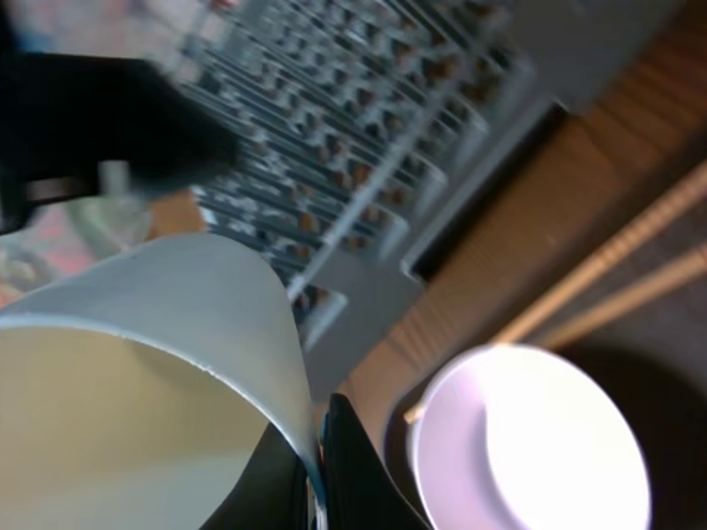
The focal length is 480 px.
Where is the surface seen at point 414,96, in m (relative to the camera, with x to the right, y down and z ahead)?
(0.049, -0.139, 0.400)

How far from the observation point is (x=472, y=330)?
0.34 m

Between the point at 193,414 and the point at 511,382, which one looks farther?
the point at 511,382

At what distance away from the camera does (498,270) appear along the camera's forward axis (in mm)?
338

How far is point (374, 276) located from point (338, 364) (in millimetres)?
93

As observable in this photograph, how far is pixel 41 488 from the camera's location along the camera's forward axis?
0.349 feet

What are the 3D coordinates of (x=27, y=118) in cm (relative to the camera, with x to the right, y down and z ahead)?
(-12.5, -5.6, 17.0)

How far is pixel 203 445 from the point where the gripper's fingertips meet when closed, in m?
0.06

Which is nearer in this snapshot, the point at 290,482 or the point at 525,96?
the point at 290,482

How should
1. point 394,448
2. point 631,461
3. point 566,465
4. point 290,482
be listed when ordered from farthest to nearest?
point 394,448 > point 566,465 > point 631,461 > point 290,482

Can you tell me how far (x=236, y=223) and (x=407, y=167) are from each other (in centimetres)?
26.6

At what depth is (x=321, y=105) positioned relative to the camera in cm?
49.8

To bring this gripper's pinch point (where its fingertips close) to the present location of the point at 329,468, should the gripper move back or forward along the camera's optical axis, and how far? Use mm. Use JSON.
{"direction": "back", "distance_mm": 28}

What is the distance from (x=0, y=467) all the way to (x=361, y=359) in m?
0.32

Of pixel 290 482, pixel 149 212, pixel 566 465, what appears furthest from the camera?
pixel 149 212

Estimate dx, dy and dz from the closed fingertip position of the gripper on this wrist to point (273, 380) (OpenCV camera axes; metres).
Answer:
(-0.004, -0.014, -0.012)

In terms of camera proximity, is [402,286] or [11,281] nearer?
[402,286]

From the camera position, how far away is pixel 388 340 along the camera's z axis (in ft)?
1.28

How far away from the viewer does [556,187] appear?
1.065ft

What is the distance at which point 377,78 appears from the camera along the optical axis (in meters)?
0.45

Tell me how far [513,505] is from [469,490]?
2.6 cm

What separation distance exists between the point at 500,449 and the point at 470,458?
0.061 feet

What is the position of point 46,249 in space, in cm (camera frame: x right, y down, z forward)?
(-61.6, -3.1, 89.8)

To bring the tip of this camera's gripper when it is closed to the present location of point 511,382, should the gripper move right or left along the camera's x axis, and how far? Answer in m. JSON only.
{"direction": "right", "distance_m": 0.099}

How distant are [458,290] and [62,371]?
11.19 inches

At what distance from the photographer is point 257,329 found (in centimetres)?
9.7

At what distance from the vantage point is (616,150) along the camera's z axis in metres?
0.30
